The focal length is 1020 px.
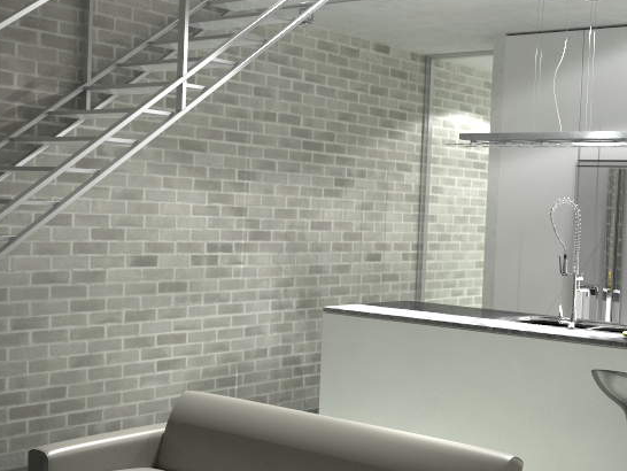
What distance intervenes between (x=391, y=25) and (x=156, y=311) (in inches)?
109

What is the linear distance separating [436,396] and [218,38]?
2.50 metres

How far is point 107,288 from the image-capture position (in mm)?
6557

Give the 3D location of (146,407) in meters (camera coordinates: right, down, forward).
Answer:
(-1.10, 1.13, 6.84)

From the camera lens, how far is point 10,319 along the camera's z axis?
6.06 meters

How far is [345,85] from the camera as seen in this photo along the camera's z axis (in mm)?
8205

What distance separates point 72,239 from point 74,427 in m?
1.16

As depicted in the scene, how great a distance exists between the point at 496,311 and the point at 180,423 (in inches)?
99.1

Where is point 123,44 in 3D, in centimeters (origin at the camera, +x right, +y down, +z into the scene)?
(-119, -120, 656)

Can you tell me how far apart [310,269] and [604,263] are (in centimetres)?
227

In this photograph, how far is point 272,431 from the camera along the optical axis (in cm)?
440

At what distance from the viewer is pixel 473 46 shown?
842cm

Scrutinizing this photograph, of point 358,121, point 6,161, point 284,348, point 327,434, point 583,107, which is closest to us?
point 327,434

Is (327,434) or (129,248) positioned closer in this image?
(327,434)

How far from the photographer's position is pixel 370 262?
856 cm

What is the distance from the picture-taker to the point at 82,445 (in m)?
4.49

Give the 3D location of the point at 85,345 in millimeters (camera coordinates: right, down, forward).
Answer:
(-1404, 681, 6455)

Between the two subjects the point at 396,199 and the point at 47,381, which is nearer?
the point at 47,381

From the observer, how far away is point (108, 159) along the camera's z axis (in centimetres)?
652

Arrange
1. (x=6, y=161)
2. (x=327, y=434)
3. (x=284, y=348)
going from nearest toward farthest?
(x=327, y=434), (x=6, y=161), (x=284, y=348)

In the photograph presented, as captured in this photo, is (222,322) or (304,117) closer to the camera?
(222,322)

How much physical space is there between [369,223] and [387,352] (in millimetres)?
2559

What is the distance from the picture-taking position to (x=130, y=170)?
21.8 ft
